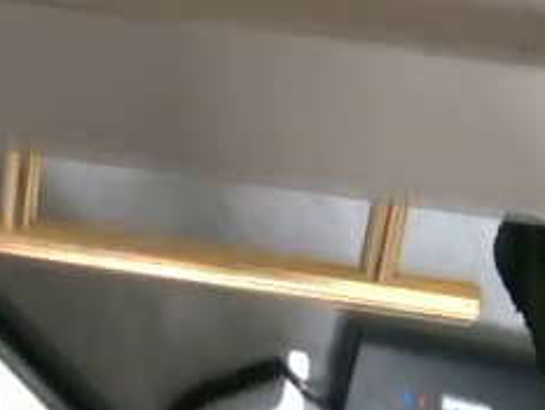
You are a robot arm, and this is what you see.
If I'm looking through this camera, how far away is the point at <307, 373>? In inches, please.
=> 27.2
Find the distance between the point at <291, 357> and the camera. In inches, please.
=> 27.1
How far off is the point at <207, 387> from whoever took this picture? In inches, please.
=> 27.0
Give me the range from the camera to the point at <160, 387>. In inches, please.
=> 27.0
